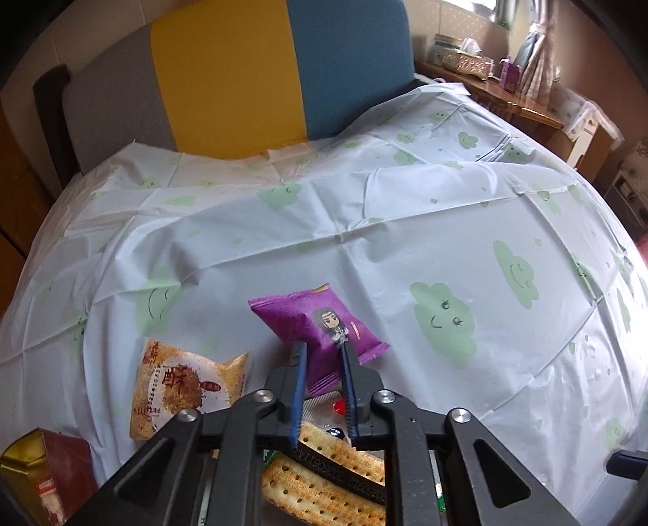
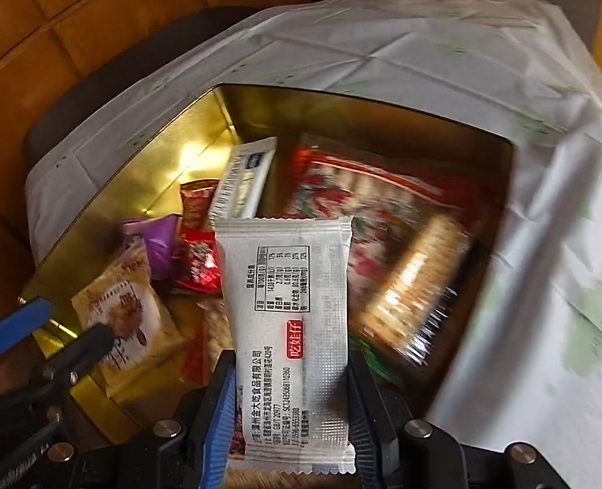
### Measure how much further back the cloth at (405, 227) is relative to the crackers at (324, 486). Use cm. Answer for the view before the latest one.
11.0

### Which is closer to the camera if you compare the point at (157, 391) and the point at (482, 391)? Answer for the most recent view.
point at (482, 391)

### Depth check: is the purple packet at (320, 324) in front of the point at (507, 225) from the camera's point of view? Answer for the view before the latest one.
yes

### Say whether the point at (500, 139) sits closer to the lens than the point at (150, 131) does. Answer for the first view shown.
yes

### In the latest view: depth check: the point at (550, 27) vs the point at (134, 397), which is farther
point at (550, 27)

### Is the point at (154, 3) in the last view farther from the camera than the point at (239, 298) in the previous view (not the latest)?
yes

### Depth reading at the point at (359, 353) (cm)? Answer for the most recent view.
11.3

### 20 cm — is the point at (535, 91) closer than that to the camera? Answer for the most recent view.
no

